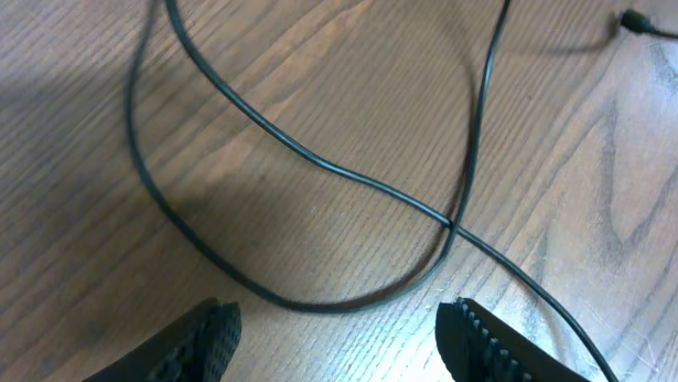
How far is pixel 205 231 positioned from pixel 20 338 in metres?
0.108

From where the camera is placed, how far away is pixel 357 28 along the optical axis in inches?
9.83

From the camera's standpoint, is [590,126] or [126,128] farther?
[590,126]

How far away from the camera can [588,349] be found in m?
0.206

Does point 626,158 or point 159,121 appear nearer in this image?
point 159,121

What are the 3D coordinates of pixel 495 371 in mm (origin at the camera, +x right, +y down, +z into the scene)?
(33, 38, 74)

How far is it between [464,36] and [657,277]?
0.663 feet

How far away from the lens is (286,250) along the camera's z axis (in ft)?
0.687

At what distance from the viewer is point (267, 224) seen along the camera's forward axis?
0.212 meters

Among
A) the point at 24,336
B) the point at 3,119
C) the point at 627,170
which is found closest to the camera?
the point at 24,336

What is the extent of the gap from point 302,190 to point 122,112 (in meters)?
0.122

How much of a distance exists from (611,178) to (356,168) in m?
0.173

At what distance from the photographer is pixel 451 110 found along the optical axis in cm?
24.0

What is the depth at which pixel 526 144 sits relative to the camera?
9.39 inches

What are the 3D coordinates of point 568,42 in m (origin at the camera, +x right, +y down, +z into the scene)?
(0.169, -0.109, 0.262)

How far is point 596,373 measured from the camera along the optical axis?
0.207m

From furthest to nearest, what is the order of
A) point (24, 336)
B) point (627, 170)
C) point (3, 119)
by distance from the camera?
point (627, 170)
point (3, 119)
point (24, 336)

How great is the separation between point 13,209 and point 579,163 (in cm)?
35.0

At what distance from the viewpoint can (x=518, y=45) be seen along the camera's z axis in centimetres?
25.7

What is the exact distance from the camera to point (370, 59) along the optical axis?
24.5 centimetres

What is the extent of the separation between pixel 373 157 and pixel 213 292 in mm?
124

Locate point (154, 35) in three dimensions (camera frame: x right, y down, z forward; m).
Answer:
(-0.122, -0.102, 0.236)

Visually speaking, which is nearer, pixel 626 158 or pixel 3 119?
pixel 3 119
